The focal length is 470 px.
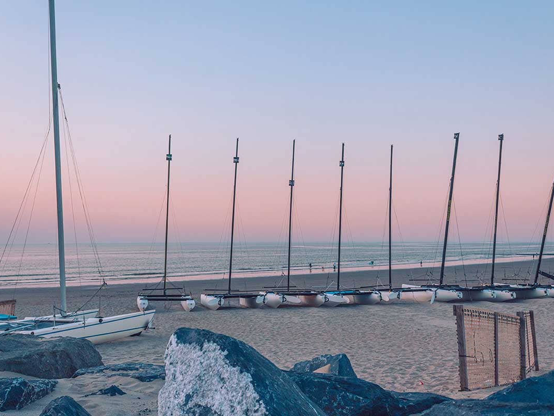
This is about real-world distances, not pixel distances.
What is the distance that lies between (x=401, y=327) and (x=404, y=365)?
279 inches

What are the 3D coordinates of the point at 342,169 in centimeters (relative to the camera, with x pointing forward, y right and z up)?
(3754, 526, 307)

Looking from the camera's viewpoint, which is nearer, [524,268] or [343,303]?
[343,303]

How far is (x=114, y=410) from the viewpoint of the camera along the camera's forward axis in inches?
186

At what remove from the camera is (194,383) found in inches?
127

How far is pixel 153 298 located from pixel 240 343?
24.4m

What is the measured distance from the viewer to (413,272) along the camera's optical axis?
197 feet

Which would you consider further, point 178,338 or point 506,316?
point 506,316

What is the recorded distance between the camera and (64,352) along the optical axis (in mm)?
8159

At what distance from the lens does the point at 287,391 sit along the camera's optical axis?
3279 mm

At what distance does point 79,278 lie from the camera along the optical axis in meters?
53.8

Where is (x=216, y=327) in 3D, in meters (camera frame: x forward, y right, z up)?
(20.64, -2.64, -5.25)

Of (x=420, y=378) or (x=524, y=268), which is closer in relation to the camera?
(x=420, y=378)

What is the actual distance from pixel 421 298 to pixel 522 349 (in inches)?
752

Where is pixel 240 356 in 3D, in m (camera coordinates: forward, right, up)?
(3.26, -0.25, -1.03)

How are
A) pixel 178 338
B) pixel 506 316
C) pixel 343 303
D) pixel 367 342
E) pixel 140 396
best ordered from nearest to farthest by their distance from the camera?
pixel 178 338
pixel 140 396
pixel 506 316
pixel 367 342
pixel 343 303

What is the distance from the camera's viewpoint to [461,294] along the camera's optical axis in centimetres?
2799

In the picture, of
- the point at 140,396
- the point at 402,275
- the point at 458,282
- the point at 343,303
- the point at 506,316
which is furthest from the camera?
the point at 402,275

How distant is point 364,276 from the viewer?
55238 millimetres

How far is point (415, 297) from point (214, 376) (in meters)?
27.2

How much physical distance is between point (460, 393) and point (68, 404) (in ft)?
23.9

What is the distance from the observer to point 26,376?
24.8ft

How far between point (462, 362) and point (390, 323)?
38.8 ft
